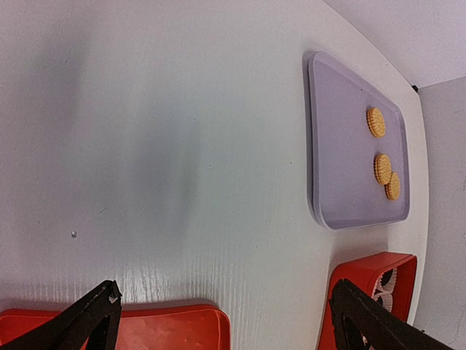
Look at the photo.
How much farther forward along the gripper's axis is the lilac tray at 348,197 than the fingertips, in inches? 7.3 inches ahead.
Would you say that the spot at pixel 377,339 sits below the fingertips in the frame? Yes.
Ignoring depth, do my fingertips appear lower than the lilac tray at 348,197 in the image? Yes.
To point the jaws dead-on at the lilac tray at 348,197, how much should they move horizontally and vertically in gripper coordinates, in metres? Move 0.155 metres to the right and 0.065 metres down.
